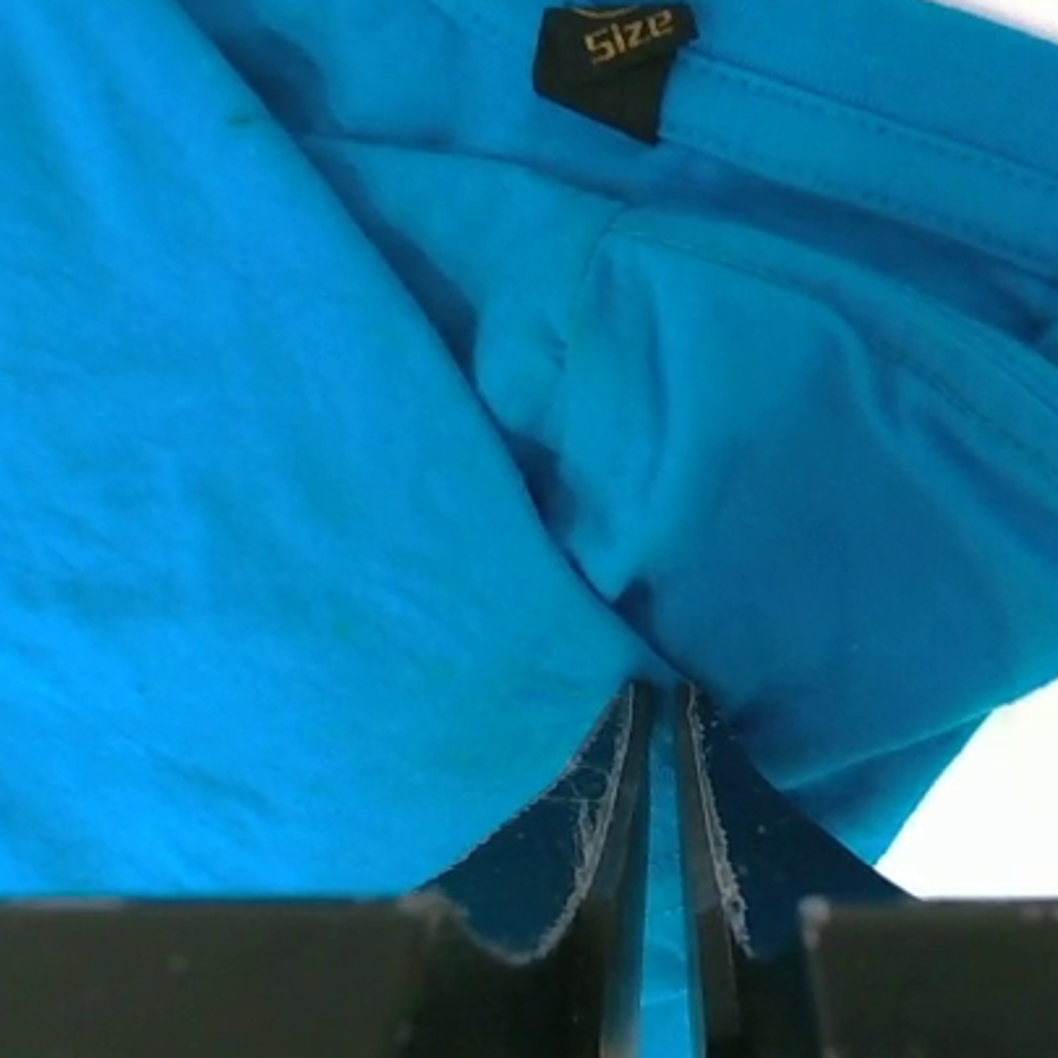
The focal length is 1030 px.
Looking through the camera, the cloth at pixel (236, 468) is about six inches away.
Looking through the camera, the size tag at pixel (615, 45) is about five inches away.
